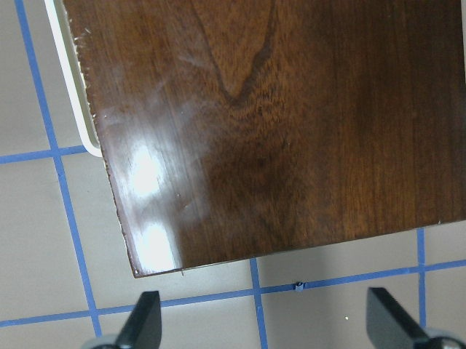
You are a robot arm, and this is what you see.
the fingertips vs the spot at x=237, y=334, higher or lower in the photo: higher
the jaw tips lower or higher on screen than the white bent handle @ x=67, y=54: lower
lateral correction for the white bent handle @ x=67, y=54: left
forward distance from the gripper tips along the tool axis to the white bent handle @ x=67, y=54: 13.4 cm
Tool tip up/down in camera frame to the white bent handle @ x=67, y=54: up
